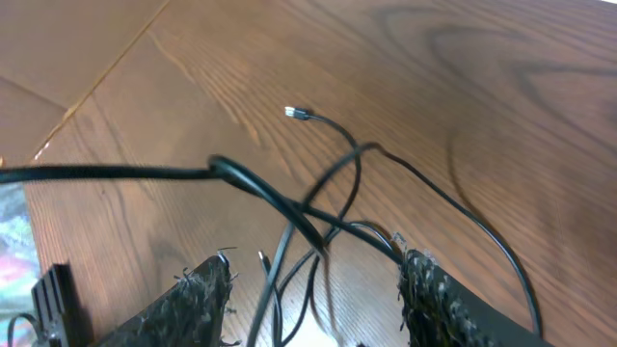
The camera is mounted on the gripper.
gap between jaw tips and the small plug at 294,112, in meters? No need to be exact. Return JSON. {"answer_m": 0.36}
